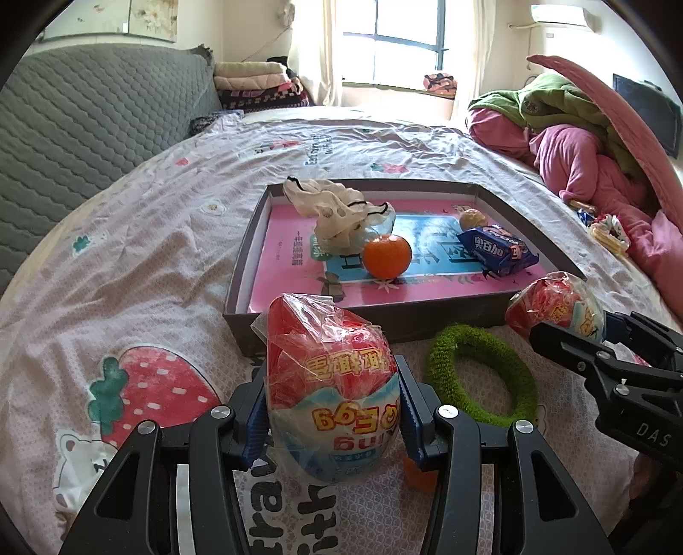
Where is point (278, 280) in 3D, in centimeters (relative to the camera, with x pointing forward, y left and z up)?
(20.9, 4.8, 1.0)

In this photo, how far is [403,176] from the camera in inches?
16.46

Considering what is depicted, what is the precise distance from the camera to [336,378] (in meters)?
0.079

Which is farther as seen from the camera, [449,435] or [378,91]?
[378,91]

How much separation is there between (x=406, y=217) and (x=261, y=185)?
225mm

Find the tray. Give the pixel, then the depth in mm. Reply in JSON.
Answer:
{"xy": [427, 318], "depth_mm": 156}

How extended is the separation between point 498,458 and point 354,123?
0.920 metres

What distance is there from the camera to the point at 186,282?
216mm

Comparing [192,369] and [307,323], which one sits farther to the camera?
[192,369]

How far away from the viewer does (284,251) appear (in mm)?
242

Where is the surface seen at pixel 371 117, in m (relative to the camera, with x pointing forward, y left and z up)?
(1.032, -0.159, 0.825)

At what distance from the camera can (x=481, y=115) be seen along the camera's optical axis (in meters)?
0.745

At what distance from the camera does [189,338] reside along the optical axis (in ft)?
0.531

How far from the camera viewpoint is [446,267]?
22.2 centimetres

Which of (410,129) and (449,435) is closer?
(449,435)

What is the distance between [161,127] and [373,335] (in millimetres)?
1180

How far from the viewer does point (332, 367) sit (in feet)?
0.264

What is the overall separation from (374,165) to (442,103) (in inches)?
112.28
